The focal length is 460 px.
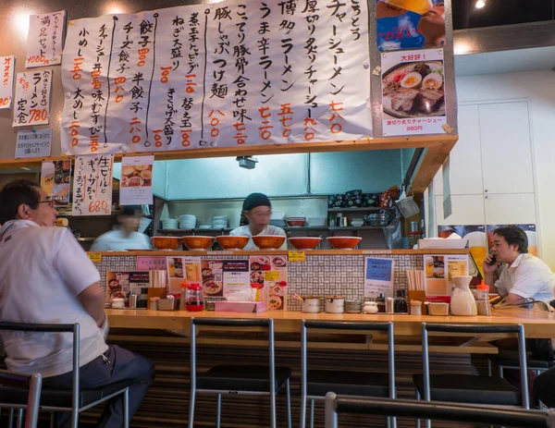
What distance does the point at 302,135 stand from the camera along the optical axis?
2941mm

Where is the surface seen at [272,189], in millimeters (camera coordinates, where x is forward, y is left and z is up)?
(6652, 74, 363)

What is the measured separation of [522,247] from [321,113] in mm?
2289

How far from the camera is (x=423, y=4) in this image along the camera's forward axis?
2914mm

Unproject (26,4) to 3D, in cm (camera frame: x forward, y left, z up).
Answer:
(376, 206, 172)

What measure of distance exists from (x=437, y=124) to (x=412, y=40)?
594mm

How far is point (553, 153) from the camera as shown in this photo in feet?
18.6

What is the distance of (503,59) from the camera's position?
5609 millimetres

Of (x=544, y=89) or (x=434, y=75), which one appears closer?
(x=434, y=75)

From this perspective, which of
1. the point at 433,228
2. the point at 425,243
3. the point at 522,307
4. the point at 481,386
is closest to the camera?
the point at 481,386

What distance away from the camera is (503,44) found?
539 centimetres

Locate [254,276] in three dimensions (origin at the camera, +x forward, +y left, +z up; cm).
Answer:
(290, 14, -40)

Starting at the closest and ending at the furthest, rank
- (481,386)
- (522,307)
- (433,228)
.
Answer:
(481,386) → (522,307) → (433,228)

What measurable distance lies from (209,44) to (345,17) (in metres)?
0.95

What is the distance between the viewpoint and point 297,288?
2.85 m

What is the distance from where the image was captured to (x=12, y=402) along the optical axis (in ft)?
6.34

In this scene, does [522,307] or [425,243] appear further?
[522,307]

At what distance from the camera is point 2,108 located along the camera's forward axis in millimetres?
3619

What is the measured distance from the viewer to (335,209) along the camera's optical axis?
20.0 feet

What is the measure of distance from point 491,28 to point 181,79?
4.10 metres

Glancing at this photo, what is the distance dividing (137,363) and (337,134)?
175cm

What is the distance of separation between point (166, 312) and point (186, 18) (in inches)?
82.2

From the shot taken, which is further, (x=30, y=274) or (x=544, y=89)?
(x=544, y=89)
